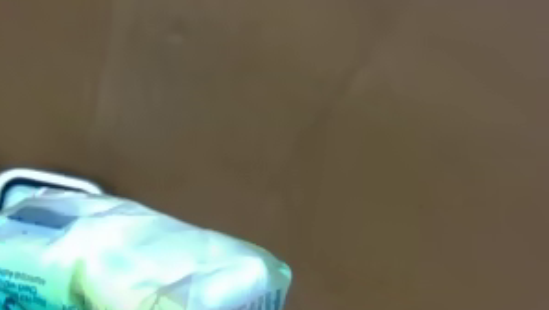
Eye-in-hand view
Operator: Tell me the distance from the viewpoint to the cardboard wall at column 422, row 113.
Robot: The cardboard wall at column 422, row 113 sits about 34.6 centimeters away.
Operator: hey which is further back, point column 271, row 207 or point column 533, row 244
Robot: Point column 271, row 207, it's more distant.
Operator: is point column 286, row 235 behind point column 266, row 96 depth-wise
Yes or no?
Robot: Yes
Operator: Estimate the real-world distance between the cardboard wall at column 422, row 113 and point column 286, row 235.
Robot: Close to 15.6 centimeters.
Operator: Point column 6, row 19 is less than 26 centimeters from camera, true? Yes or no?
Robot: No
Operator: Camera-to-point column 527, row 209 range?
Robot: Roughly 36.7 centimeters.
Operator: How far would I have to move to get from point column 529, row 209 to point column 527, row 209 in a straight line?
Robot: Just about 0.1 centimeters.
